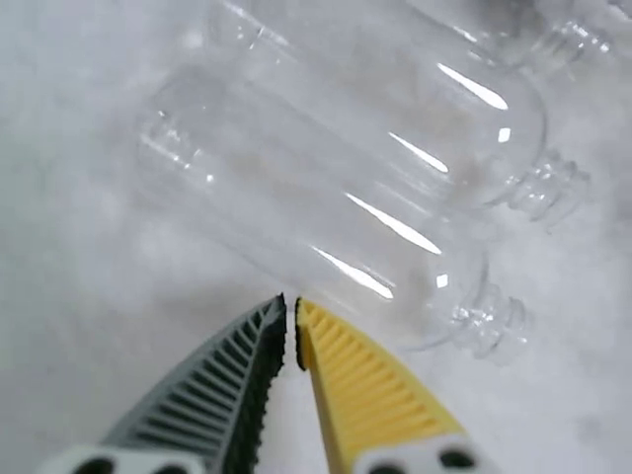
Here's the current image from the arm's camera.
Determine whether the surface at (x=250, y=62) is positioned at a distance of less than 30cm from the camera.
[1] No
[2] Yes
[2] Yes
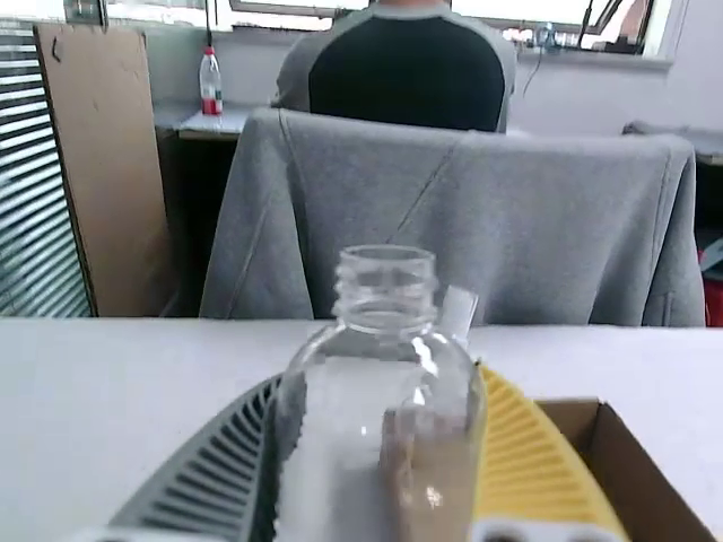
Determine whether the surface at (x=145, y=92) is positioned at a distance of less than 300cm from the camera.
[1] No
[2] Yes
[2] Yes
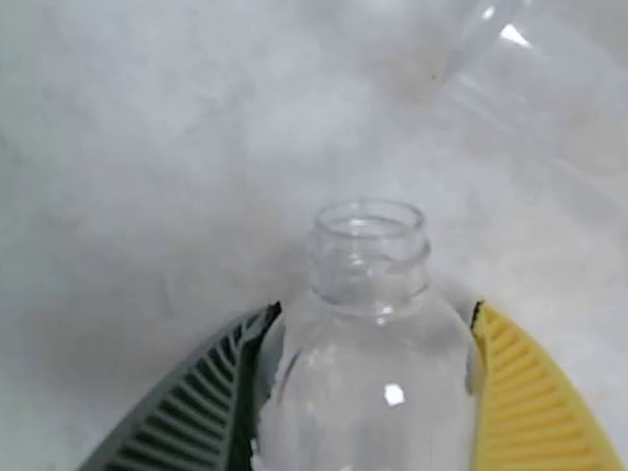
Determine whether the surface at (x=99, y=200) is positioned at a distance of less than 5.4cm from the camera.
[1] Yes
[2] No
[2] No
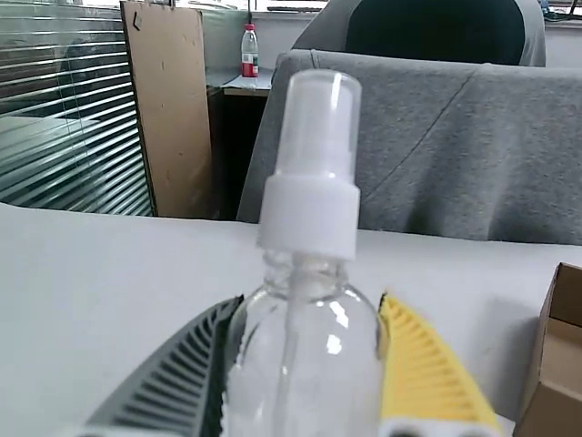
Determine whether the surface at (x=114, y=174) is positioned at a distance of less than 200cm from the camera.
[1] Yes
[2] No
[1] Yes
